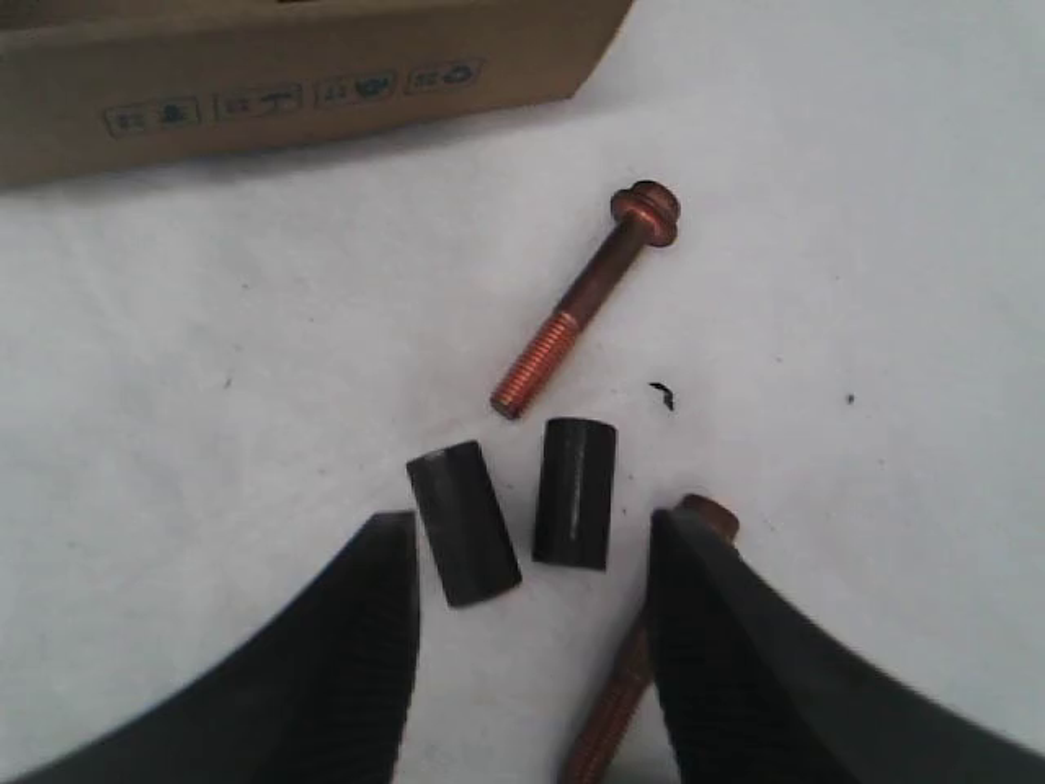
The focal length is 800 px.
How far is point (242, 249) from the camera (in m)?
0.19
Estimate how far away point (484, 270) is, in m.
0.21
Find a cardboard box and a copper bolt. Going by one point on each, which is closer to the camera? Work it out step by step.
Cardboard box: pixel (296, 72), depth ≈ 17.3 cm
Copper bolt: pixel (590, 302), depth ≈ 20.5 cm
Comparison: 17.3 < 20.5
Closer: cardboard box
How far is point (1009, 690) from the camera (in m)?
0.23
